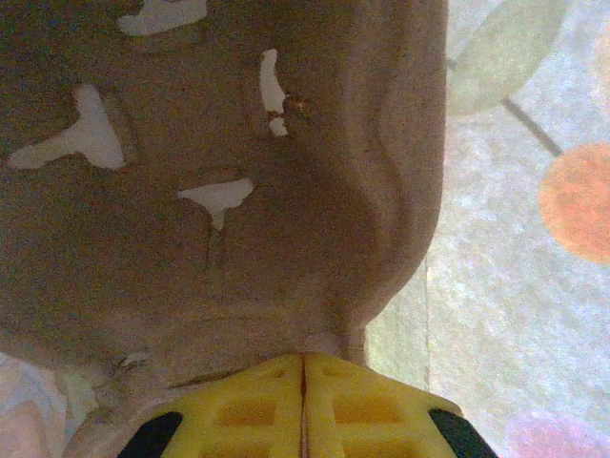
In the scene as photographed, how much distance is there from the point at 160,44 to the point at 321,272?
76 millimetres

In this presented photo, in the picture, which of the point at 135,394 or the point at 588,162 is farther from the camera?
the point at 588,162

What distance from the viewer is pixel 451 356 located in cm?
15.7

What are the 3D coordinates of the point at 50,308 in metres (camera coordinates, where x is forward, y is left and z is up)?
(0.105, 0.070, -0.022)

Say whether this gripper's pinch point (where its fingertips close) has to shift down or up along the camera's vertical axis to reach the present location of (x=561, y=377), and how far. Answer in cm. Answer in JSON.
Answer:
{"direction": "down", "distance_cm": 3.3}

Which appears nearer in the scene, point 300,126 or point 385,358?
point 300,126

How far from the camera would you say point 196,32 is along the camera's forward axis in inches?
3.87

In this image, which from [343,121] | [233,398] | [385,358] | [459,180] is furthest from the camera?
[385,358]

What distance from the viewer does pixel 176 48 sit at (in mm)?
99

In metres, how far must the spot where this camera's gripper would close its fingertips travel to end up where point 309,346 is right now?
0.010

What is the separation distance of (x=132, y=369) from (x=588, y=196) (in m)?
0.167

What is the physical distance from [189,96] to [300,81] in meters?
0.032

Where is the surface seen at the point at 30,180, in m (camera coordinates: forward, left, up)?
(0.102, 0.074, 0.014)

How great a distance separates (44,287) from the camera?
0.105 meters

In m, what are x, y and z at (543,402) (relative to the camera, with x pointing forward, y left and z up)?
(0.177, -0.117, -0.082)

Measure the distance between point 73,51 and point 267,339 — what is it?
0.301 feet

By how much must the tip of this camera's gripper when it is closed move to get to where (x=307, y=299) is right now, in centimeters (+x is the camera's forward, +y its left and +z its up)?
(1.4, -0.1, 1.6)

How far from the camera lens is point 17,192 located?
101 millimetres

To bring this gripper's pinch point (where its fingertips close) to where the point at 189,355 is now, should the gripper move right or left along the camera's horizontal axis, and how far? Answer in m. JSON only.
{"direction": "left", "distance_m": 0.032}

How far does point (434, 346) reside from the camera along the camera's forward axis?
0.504 feet

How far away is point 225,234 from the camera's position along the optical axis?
0.115 meters

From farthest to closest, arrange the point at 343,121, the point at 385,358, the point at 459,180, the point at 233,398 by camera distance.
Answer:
the point at 385,358, the point at 459,180, the point at 343,121, the point at 233,398

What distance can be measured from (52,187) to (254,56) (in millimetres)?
67

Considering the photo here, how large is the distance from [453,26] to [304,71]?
49mm

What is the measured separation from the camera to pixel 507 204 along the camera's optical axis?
0.438 ft

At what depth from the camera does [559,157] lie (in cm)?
12.9

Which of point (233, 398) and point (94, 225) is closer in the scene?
point (233, 398)
